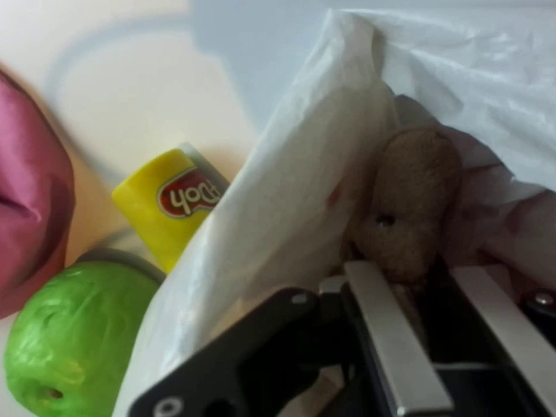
the dark eye @ x=385, y=221 distance from lens = 13.7 cm
lens-to-yellow Play-Doh tub @ x=165, y=200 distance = 18.4 cm
closer to viewer the spot at pixel x=61, y=78 vs the spot at pixel x=423, y=99 = the spot at pixel x=423, y=99
more distant of the spot at pixel x=350, y=52 / the spot at pixel x=5, y=289 = the spot at pixel x=5, y=289
the spot at pixel x=95, y=311 depth from viewpoint = 21.0 cm
